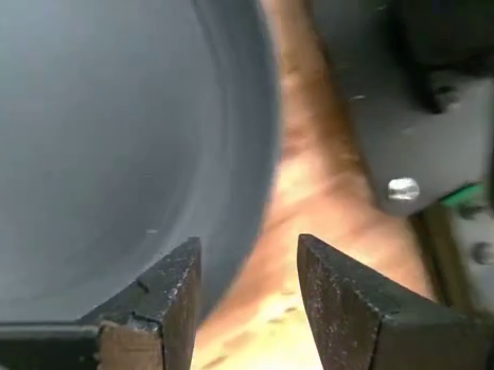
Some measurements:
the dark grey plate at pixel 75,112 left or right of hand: Left
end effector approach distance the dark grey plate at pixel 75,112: 3 cm
